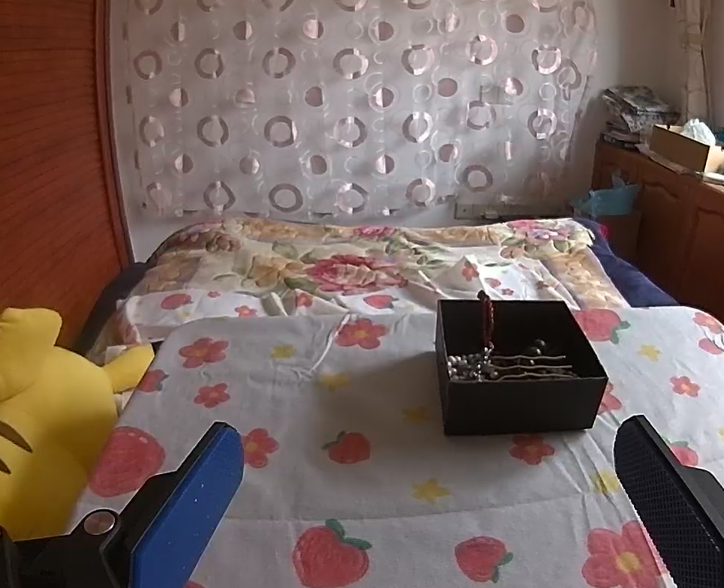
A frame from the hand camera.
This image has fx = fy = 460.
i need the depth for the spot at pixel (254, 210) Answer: 218 centimeters
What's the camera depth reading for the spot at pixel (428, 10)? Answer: 179 centimeters
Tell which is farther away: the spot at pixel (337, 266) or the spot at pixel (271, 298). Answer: The spot at pixel (337, 266)
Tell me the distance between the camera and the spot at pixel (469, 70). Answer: 192 centimeters
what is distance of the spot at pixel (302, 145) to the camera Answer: 206 centimeters
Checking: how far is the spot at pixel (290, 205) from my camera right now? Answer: 218 centimeters
